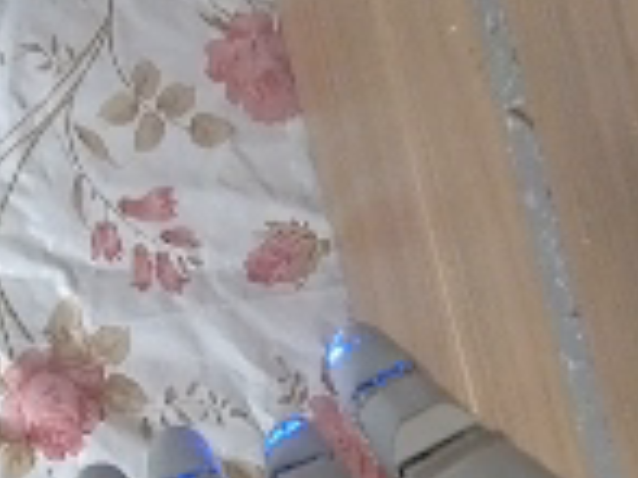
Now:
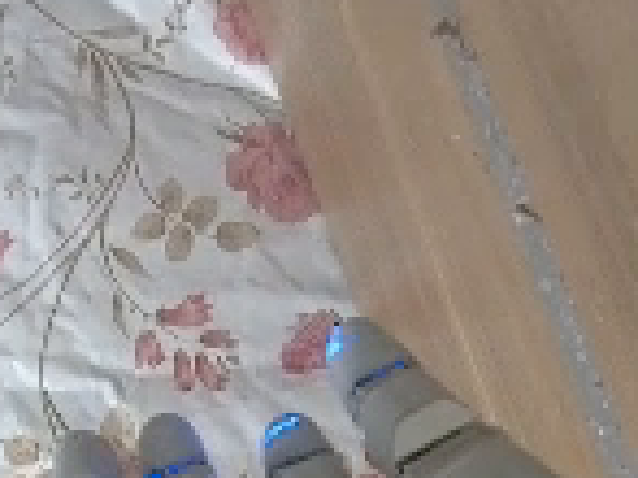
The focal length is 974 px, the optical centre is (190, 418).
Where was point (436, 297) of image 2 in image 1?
[412, 215]
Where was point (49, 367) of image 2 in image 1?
[0, 248]
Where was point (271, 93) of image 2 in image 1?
out of view
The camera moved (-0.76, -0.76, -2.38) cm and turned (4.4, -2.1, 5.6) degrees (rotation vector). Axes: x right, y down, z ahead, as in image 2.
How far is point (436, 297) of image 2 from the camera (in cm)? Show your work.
In image 1: (412, 215)
Lens distortion: small, but non-square pixels can throw off triangulation
Estimated depth ~ 40.5 cm
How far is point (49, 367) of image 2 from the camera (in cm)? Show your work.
In image 1: (0, 248)
Lens distortion: small, but non-square pixels can throw off triangulation
Estimated depth ~ 53.9 cm
